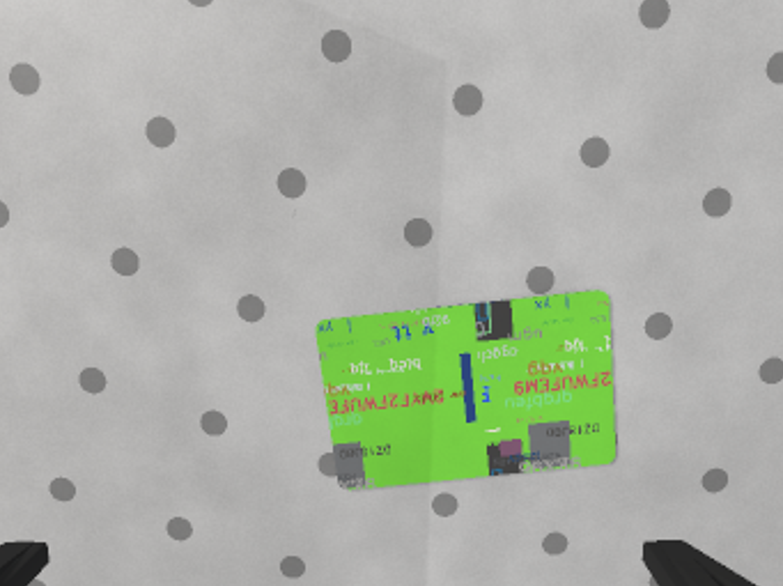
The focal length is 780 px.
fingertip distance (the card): 4.0 inches.
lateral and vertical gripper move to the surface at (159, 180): 2.3 inches to the left, 2.6 inches up.
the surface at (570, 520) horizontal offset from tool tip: 2.5 inches to the right.
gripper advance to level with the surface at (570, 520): 3.8 inches.
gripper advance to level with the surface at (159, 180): 3.8 inches.
